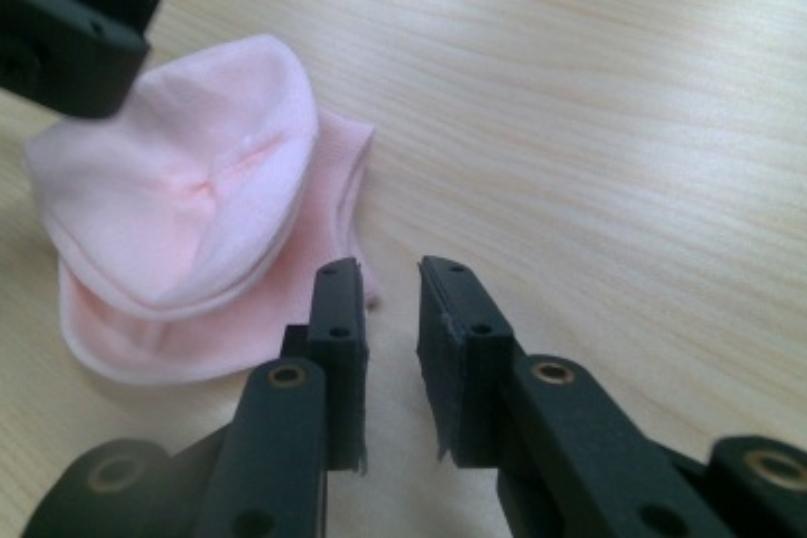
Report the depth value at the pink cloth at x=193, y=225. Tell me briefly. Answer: 5.3 in or so.
